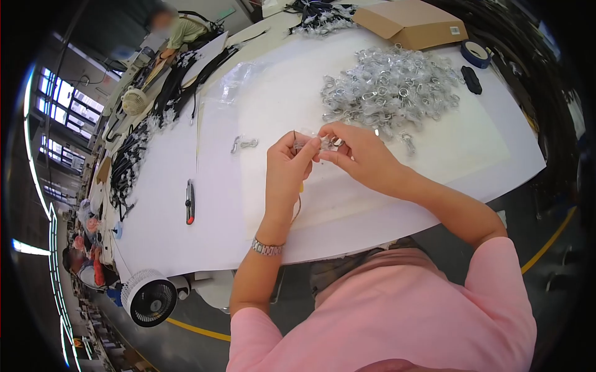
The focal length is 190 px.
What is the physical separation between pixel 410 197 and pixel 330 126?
0.171 m

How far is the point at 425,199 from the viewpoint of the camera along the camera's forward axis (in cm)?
26.4

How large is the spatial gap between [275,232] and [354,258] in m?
0.289

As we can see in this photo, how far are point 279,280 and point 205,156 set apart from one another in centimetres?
89.3

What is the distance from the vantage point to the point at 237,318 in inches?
11.35

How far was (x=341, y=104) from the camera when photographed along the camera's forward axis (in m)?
0.425

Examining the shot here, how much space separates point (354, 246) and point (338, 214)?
7.0 centimetres

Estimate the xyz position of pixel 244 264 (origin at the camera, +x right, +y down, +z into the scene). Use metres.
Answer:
(-0.116, 0.158, 0.350)

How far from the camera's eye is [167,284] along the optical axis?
44.0 cm

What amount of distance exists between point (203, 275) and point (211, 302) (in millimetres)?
148

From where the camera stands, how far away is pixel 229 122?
0.574m

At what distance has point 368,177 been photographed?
27.0 centimetres

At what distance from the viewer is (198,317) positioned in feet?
4.046

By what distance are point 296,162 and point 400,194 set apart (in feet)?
0.569

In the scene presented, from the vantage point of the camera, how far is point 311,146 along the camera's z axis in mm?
315

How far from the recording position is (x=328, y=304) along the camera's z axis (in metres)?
0.313

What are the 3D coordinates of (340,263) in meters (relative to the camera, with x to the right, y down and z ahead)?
(0.107, 0.214, 0.497)

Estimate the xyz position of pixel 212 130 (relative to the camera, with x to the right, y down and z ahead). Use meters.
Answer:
(-0.318, -0.199, 0.600)
